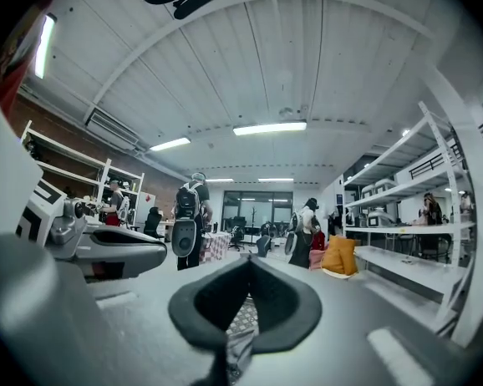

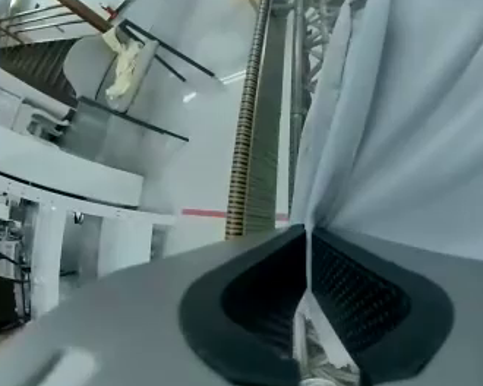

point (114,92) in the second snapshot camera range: 109 centimeters
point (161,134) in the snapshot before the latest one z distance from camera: 275 centimeters
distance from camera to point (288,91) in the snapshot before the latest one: 150 centimeters
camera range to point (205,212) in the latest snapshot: 128 centimeters
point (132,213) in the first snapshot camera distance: 279 centimeters
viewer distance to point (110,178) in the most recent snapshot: 151 centimeters
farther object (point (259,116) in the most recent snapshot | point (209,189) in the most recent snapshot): point (209,189) in the most recent snapshot
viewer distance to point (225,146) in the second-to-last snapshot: 320 centimeters
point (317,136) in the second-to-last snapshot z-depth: 232 centimeters
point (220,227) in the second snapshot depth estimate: 121 centimeters
